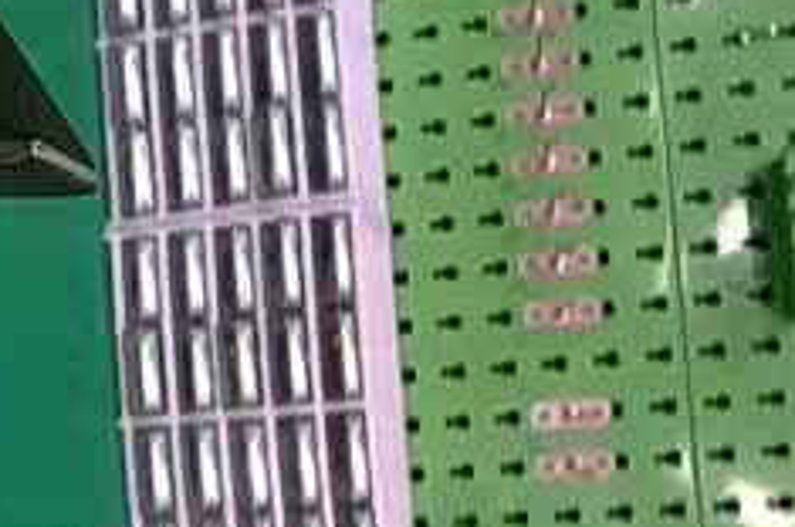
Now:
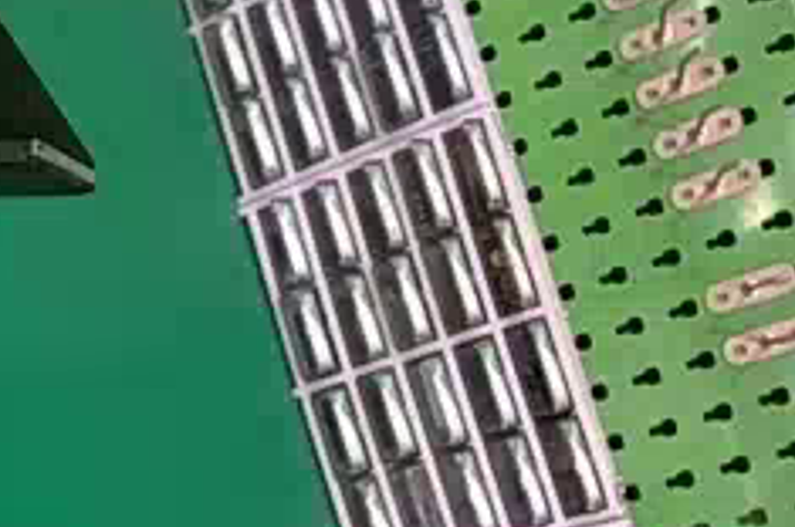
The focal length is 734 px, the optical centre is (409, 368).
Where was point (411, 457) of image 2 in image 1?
[213, 510]
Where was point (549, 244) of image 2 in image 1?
[403, 328]
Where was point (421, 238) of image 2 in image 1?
[269, 308]
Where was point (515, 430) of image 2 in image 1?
[314, 509]
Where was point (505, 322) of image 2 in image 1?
[328, 407]
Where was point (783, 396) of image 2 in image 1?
[575, 516]
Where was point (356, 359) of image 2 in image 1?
[183, 407]
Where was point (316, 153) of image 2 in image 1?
[190, 200]
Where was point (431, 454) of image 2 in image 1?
[233, 511]
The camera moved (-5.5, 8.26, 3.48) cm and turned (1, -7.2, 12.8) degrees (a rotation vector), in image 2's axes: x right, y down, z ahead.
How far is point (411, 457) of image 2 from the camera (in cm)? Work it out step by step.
In image 1: (213, 510)
Lens distortion: small
Without the rotation = (213, 510) rotated by (-1, 7.2, -12.8) degrees = (344, 549)
Parallax in y = 549 - 457 = 92 px
Pixels from centre = 549 - 368 = 181 px
Depth = (focal length * move down - pixels from centre * move ahead) / parallax = (734 * 8.26 - 181 * 3.48) / 92 = (6062.84 - 629.88) / 92 = 5432.96 / 92 = 59.1 cm
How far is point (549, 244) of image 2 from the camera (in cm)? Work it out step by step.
In image 1: (403, 328)
Lens distortion: small
Without the rotation = (403, 328) rotated by (-1, 7.2, -12.8) degrees = (487, 333)
Parallax in y = 333 - 244 = 89 px
Pixels from centre = 333 - 368 = -35 px
Depth = (focal length * move down - pixels from centre * move ahead) / parallax = (734 * 8.26 - (-35) * 3.48) / 89 = (6062.84 - (-121.8)) / 89 = 6184.64 / 89 = 69.5 cm
